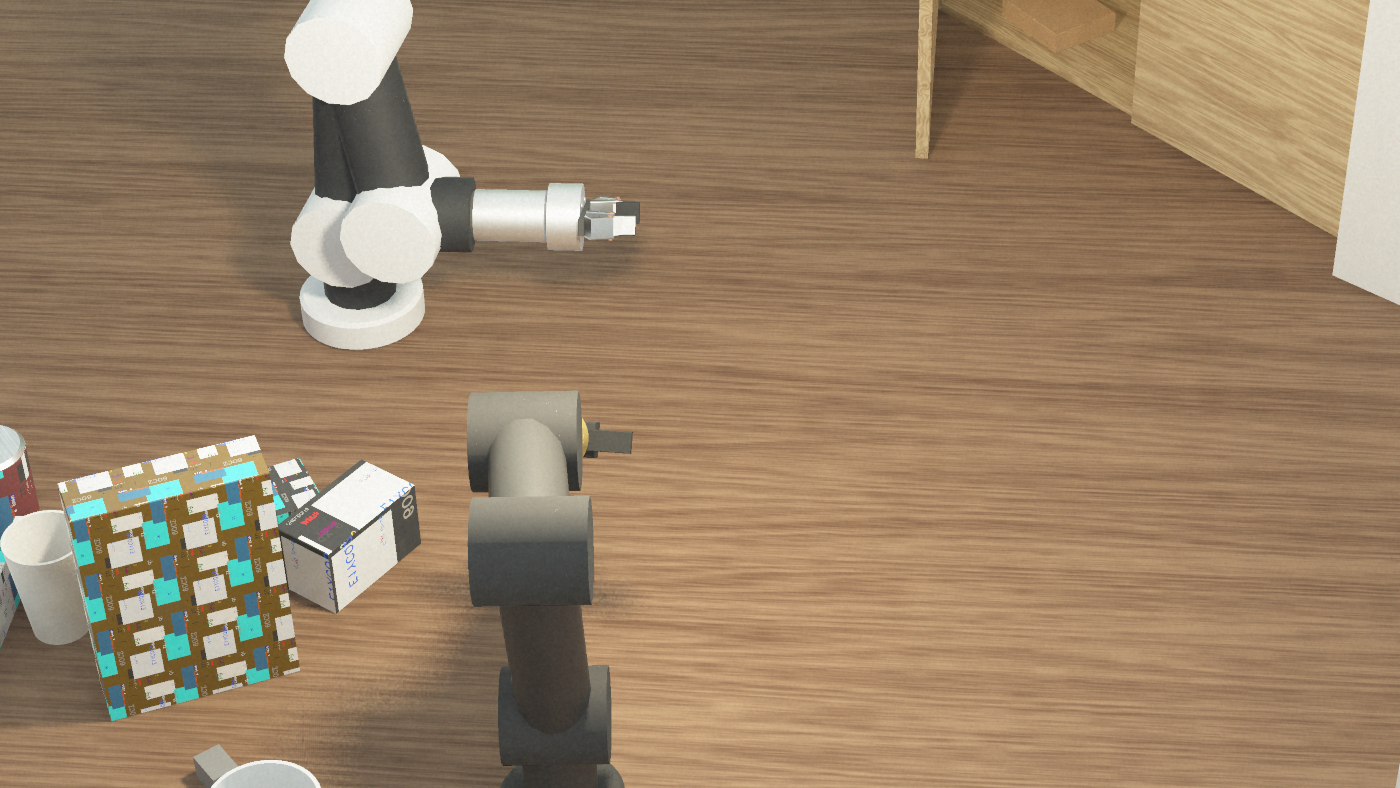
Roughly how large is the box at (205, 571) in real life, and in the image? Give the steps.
True span ≈ 17.3 cm
Endpoints: (83, 602), (281, 553)
Apparent span = √((281 − 83)² + (602 − 553)²) = 204 px
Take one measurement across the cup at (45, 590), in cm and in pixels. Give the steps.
True span ≈ 12.1 cm
Endpoints: (28, 514), (57, 644)
Apparent span = √((57 − 28)² + (644 − 514)²) = 133 px
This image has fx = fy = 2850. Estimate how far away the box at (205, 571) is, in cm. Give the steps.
Depth = focal length × true span / apparent span = 2850 × 17.3 / 204 = 241.7 cm
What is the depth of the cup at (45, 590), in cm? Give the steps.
Depth = focal length × true span / apparent span = 2850 × 12.1 / 133 = 259.3 cm
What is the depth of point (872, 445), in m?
2.795
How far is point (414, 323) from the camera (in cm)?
295.4
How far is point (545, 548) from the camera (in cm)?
207.9
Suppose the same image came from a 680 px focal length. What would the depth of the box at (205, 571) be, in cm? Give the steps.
Depth = focal length × true span / apparent span = 680 × 17.3 / 204 = 57.7 cm
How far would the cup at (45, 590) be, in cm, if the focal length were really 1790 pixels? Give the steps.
Depth = focal length × true span / apparent span = 1790 × 12.1 / 133 = 162.8 cm
